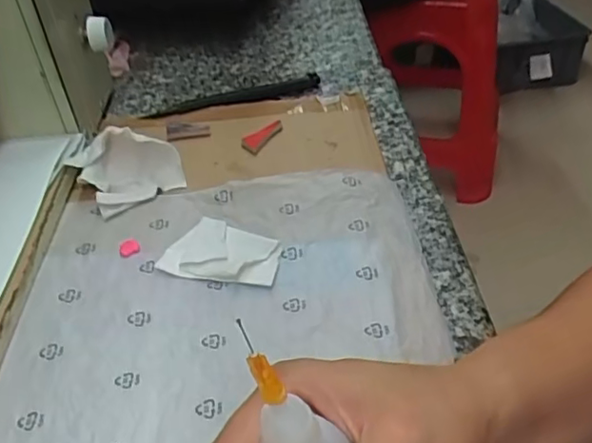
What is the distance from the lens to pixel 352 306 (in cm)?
32.3

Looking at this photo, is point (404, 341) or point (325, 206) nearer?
point (404, 341)

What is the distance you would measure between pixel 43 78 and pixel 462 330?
319mm

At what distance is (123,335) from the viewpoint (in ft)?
1.05

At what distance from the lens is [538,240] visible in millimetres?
1848

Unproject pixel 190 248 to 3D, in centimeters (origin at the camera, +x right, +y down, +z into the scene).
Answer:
(-6.2, 1.6, 35.7)

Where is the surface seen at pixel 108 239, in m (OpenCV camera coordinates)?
(-0.116, 0.011, 0.377)

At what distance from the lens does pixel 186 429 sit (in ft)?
0.90

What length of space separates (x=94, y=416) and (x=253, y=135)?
0.24 m

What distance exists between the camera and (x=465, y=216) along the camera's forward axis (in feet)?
5.47

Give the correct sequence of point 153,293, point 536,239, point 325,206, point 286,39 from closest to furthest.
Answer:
point 153,293
point 325,206
point 286,39
point 536,239

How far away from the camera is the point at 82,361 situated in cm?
30.7

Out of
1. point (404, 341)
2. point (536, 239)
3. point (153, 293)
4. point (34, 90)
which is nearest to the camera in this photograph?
point (404, 341)

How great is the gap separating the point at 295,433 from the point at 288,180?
0.25m

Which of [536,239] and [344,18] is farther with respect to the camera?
[536,239]

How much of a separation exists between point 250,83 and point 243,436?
42.9cm

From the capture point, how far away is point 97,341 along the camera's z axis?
31.5 centimetres

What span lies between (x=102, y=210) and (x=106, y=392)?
0.14 meters

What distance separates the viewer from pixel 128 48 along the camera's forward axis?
611mm

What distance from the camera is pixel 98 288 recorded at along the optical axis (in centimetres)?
34.8

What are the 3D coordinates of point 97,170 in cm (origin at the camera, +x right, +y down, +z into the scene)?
(-13.3, -3.4, 40.8)

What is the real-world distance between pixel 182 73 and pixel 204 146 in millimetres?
159

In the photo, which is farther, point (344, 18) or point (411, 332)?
point (344, 18)
